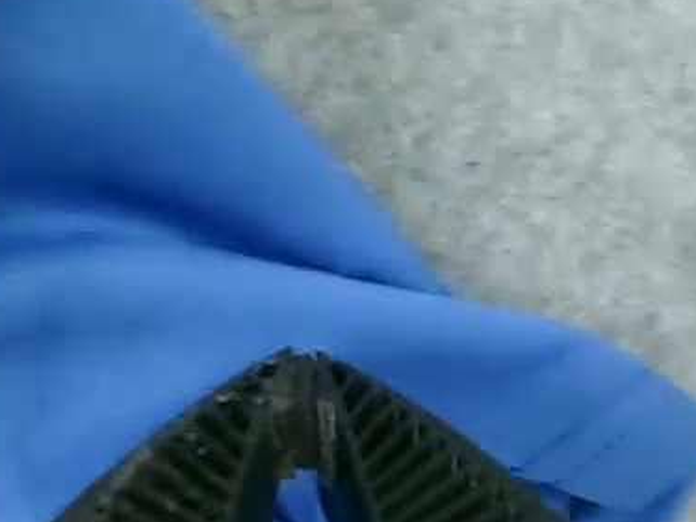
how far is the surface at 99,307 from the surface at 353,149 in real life 5.9 centimeters.
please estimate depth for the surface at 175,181 15.6 centimeters.
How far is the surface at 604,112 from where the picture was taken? 17.7 centimeters.
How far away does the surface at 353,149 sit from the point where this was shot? 17.4 centimeters.
